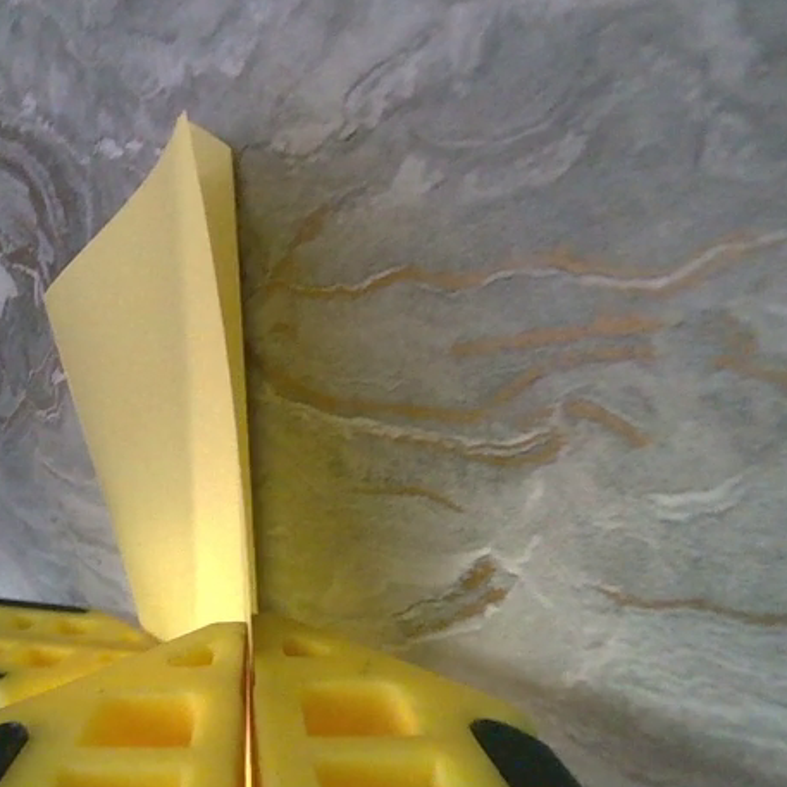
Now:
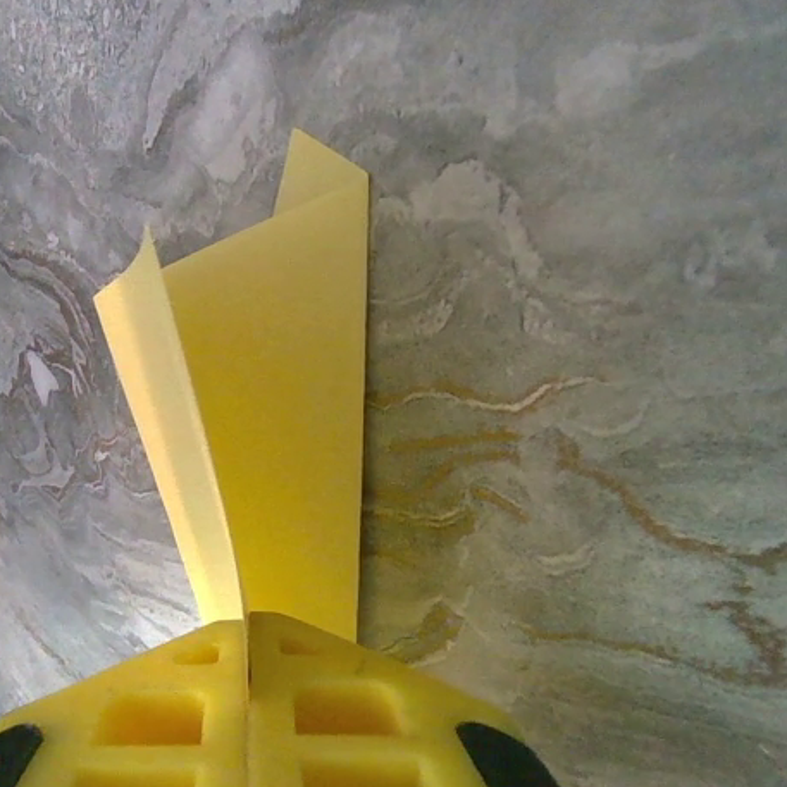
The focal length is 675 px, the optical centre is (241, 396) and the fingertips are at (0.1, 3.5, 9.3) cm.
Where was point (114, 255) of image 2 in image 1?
[105, 116]
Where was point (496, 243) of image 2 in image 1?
[682, 34]
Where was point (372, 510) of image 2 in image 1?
[410, 435]
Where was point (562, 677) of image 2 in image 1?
[653, 658]
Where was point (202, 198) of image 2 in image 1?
[233, 22]
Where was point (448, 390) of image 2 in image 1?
[555, 263]
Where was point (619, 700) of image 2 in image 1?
[739, 691]
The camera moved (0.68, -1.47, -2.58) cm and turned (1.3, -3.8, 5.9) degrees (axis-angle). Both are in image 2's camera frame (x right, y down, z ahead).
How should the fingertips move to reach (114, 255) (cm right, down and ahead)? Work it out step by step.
In image 1: (105, 116)
Lens distortion: small
Without the rotation = (105, 116) rotated by (-1.3, 3.8, -5.9) degrees = (125, 150)
Shift in y = 150 - 255 = -105 px
Pixels from centre = 150 - 396 = -246 px
Depth = (focal length · move down - pixels from centre · move ahead) / shift = (675 · (-1.47) - (-246) · (-2.58)) / (-105) = (-992.25 - 634.68) / (-105) = -1626.93 / (-105) = 15.5 cm
Right of the camera = (x - centre x) · depth / focal length = (114 - 241) · 15.5 / 675 = -2.9 cm
Down from the camera = (y - centre y) · depth / focal length = (255 - 396) · 15.5 / 675 = -3.2 cm
From the fingertips = (right, down, depth) - fingertips = (-2.9, -3.2, 15.5) - (0.1, 3.5, 9.3) = (-3.0, -6.7, 6.2) cm
Would closing now pinch that exact spot? no
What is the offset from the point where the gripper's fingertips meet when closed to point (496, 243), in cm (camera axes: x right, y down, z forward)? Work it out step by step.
In image 1: (682, 34)
Lens distortion: small
Without the rotation = (682, 34) rotated by (-1.3, 3.8, -5.9) degrees = (701, -9)
Shift in y = -9 - 243 = -252 px
Pixels from centre = -9 - 396 = -405 px
Depth = (focal length · move down - pixels from centre · move ahead) / shift = (675 · (-1.47) - (-405) · (-2.58)) / (-252) = (-992.25 - 1044.9) / (-252) = -2037.15 / (-252) = 8.1 cm
Right of the camera = (x - centre x) · depth / focal length = (496 - 241) · 8.1 / 675 = 3.1 cm
Down from the camera = (y - centre y) · depth / focal length = (243 - 396) · 8.1 / 675 = -1.8 cm
From the fingertips = (right, down, depth) - fingertips = (3.1, -1.8, 8.1) - (0.1, 3.5, 9.3) = (3.0, -5.3, -1.2) cm
Would closing now pinch that exact spot? no
